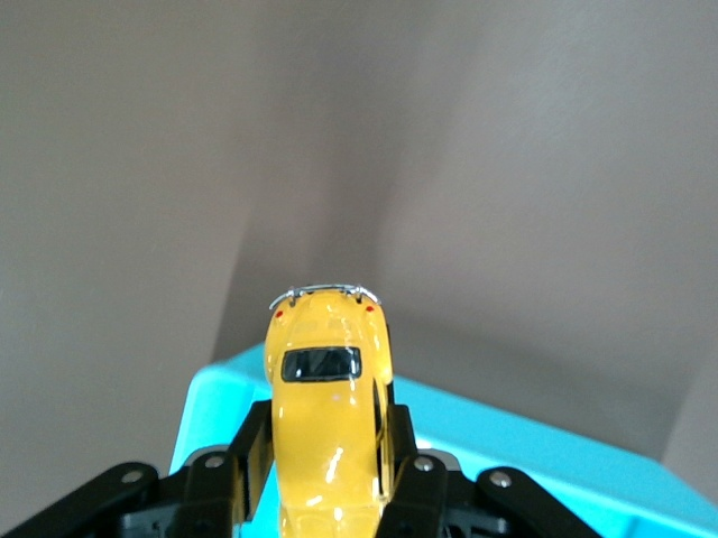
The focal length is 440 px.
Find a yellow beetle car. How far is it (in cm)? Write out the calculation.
Position in the image: (328, 353)
Endpoints: (273, 411), (386, 411)
Size in pixels = 386 − 273 = 113 px
Real size ≈ 3.7 cm
Depth = focal length × real size ÷ size in pixels = 440 × 3.7 ÷ 113 = 14.4 cm
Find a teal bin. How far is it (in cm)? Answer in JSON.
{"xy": [622, 492], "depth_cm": 22.0}
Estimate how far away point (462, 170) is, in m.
0.30
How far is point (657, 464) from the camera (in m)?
0.30
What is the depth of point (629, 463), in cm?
28.1
